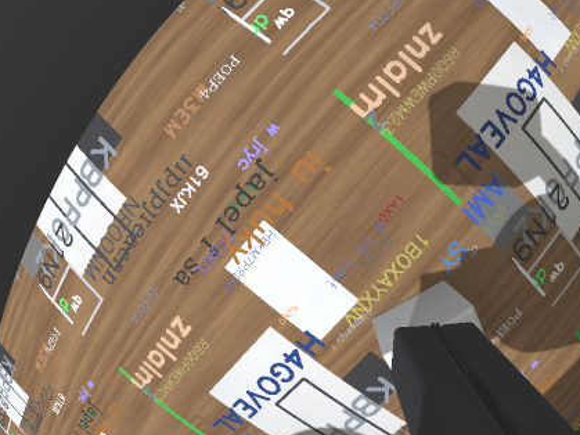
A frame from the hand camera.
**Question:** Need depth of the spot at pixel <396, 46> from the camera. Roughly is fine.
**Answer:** 0.14 meters

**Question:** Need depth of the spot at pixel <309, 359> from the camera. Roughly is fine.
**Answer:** 0.16 meters

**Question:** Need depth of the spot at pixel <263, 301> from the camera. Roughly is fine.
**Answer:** 0.16 meters

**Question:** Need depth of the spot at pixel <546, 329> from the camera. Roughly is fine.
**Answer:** 0.14 meters

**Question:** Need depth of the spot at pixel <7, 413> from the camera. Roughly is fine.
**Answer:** 0.19 meters

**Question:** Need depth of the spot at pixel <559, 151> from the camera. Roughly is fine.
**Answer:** 0.13 meters

